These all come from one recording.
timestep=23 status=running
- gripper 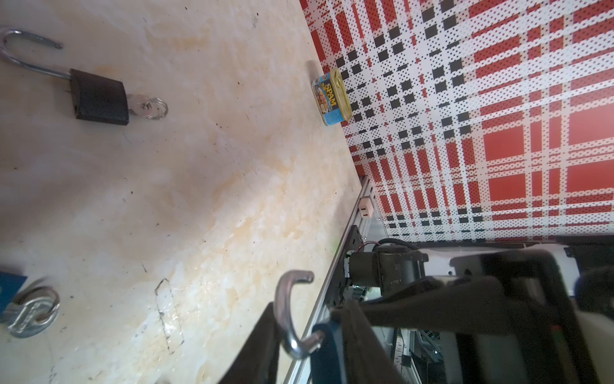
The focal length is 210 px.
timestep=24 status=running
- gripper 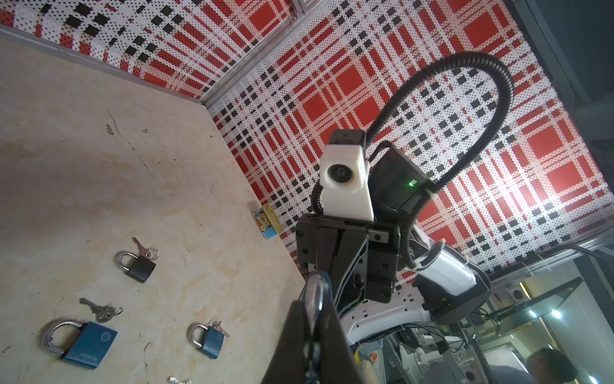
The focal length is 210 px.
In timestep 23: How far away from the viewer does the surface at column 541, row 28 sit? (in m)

I'd estimate 0.397 m.

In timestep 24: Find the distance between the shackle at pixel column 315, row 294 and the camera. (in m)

Looks like 0.086 m.

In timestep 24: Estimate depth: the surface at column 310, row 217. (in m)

The surface at column 310, row 217 sits about 0.225 m away.

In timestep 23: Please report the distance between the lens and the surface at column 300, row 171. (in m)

0.374 m or so.

